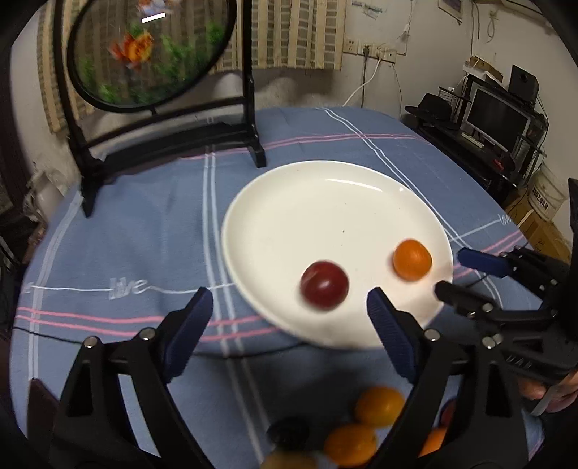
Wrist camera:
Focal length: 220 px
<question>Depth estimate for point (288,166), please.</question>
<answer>29.6 centimetres</answer>
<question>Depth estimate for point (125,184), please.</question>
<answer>31.9 centimetres</answer>
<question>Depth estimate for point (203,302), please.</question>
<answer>9.9 centimetres</answer>
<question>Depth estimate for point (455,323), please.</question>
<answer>17.0 centimetres</answer>
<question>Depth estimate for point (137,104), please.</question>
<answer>26.4 centimetres</answer>
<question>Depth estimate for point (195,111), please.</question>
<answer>31.6 centimetres</answer>
